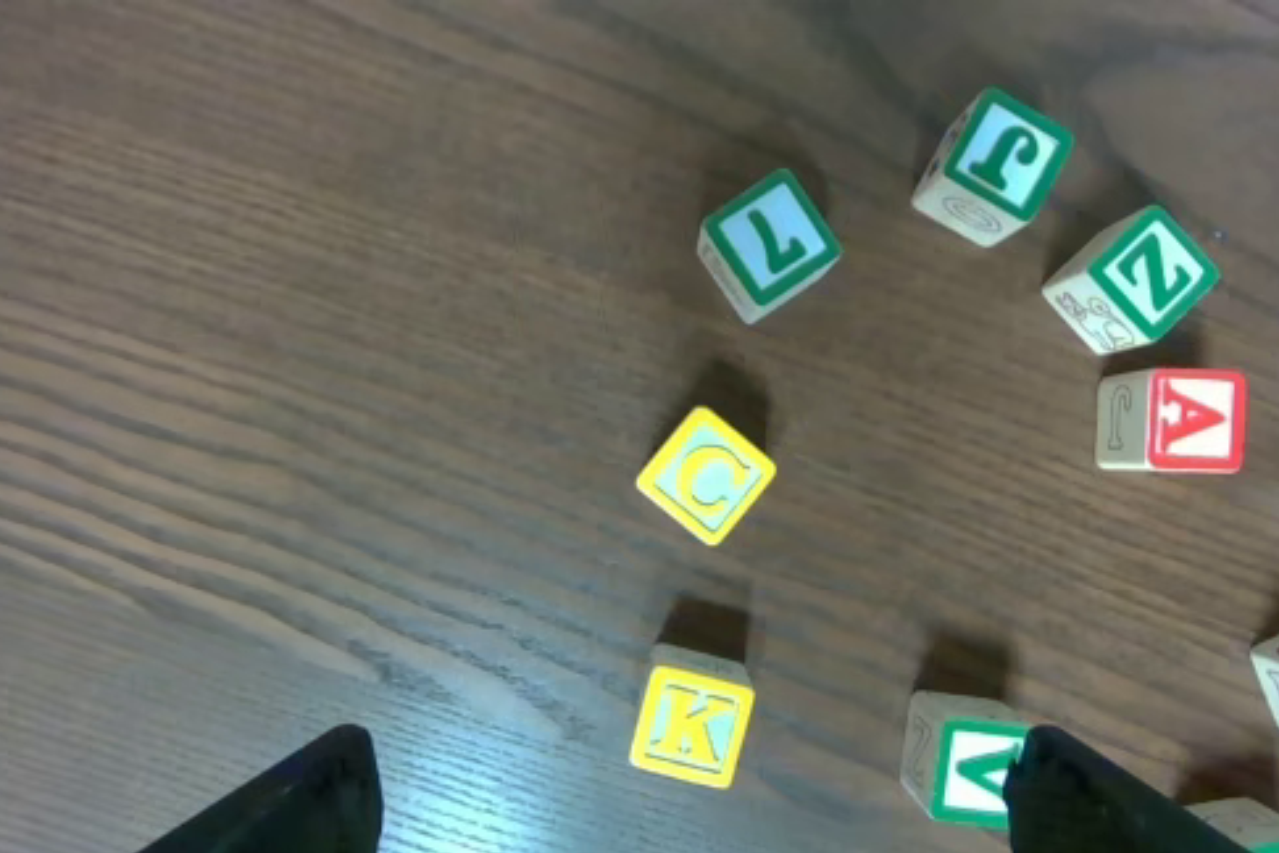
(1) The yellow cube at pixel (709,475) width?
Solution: 1.1 inches
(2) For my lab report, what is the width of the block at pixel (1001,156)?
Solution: 1.3 inches
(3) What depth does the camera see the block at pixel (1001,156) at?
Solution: 9.7 inches
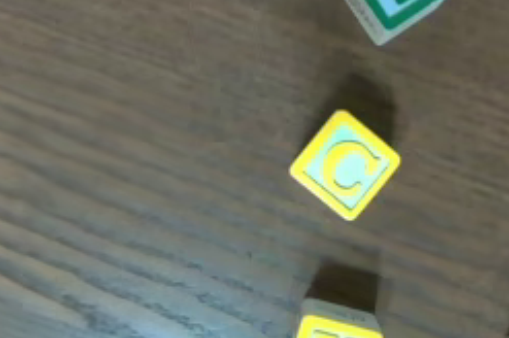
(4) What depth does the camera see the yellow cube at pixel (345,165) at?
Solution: 9.5 inches
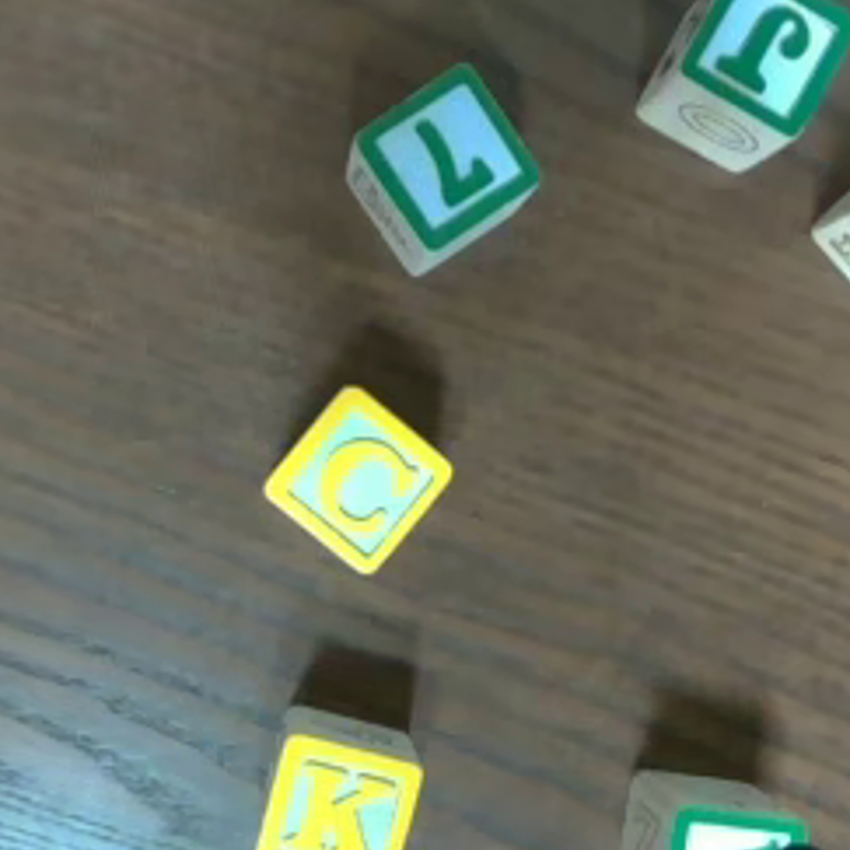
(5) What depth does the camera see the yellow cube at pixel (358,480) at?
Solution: 9.4 inches
